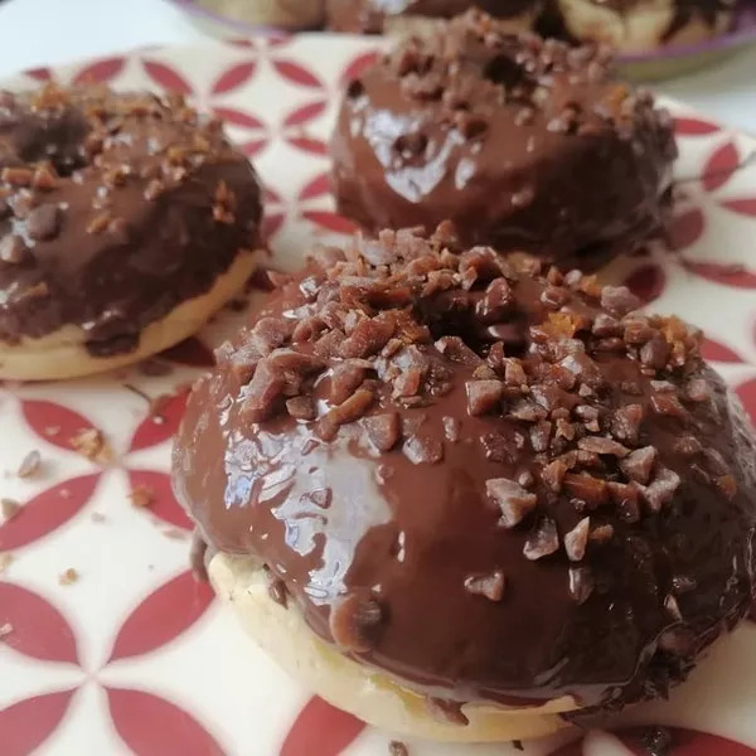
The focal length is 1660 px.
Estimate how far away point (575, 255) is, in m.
0.333
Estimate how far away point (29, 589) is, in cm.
28.1
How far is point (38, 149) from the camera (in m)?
0.322
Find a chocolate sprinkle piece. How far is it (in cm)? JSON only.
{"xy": [510, 500], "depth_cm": 22.9}
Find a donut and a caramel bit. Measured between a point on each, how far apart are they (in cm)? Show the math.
Donut: at (505, 145), depth: about 32.0 cm
Caramel bit: at (355, 621), depth: about 22.8 cm
Difference in the image plane: about 8.3 cm
Depth difference = 32.0 - 22.8 = 9.2 cm
Distance = sqrt(difference in the image plane^2 + depth difference^2) = sqrt(8.3^2 + 9.2^2) = 12.4 cm
